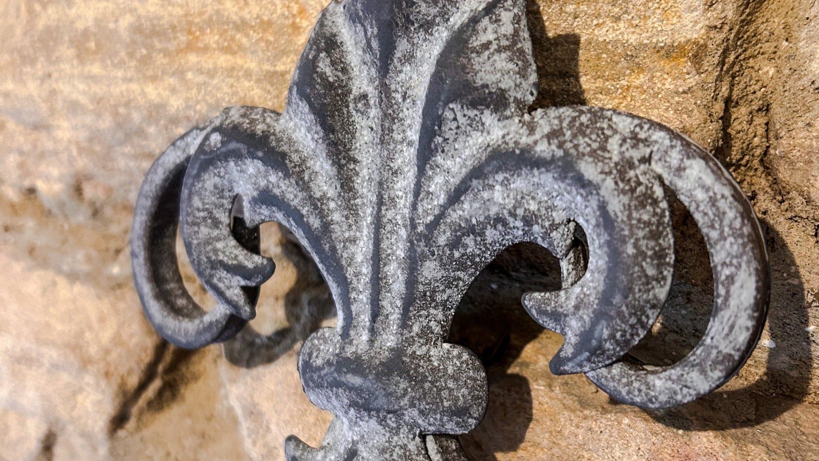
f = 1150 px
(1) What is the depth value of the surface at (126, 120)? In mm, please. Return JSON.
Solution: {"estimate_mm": 295}
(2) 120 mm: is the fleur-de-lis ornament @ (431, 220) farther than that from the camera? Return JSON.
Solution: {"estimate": true}
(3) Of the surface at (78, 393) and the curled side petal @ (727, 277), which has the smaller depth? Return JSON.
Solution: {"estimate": "curled side petal @ (727, 277)"}
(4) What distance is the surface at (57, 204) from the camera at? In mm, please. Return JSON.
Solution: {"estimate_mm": 324}
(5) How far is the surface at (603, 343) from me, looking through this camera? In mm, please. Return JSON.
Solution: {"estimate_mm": 202}
